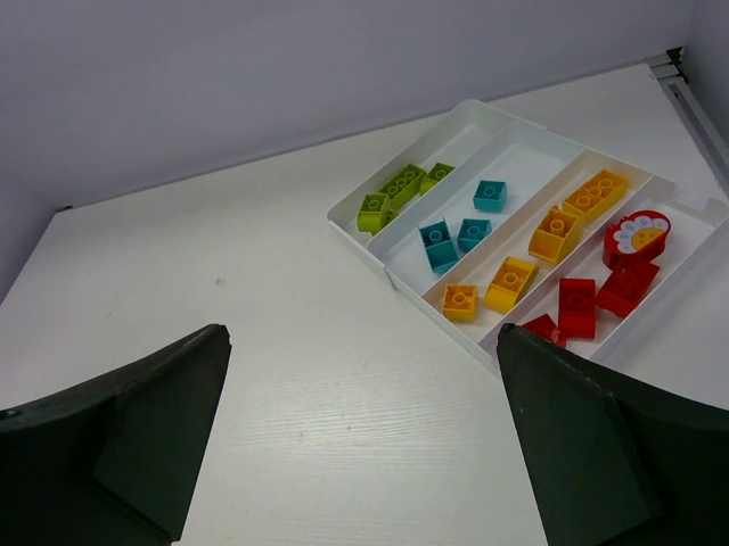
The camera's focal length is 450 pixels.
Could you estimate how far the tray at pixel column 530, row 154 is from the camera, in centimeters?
57.1
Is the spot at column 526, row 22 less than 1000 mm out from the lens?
Yes.
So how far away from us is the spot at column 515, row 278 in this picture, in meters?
0.455
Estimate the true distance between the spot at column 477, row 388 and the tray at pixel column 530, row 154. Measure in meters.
0.317
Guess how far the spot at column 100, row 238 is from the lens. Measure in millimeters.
815
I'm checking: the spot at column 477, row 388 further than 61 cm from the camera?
No.
